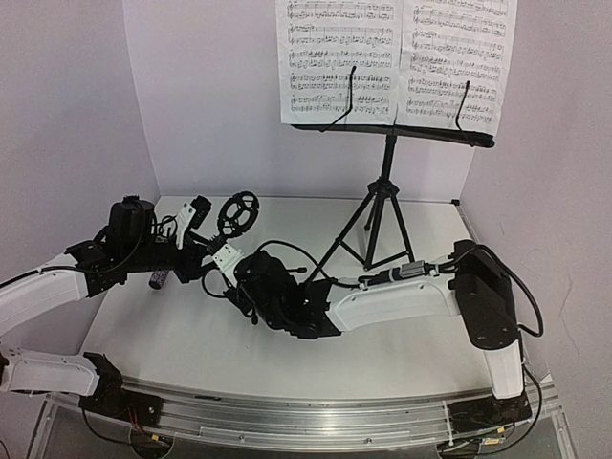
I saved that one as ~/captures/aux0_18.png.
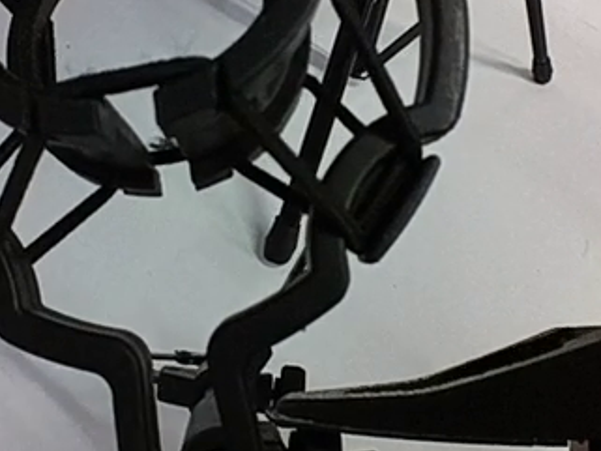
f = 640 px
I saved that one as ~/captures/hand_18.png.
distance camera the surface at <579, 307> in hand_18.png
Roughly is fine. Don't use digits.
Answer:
Three hundred ninety-five millimetres
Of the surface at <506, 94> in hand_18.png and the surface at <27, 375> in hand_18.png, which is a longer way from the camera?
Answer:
The surface at <506, 94> in hand_18.png
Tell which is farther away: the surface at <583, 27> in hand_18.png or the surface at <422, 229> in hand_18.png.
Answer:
The surface at <583, 27> in hand_18.png
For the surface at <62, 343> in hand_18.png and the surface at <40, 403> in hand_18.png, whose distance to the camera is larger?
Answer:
The surface at <40, 403> in hand_18.png
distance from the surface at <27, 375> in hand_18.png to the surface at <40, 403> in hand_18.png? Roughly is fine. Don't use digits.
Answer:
Eighteen millimetres
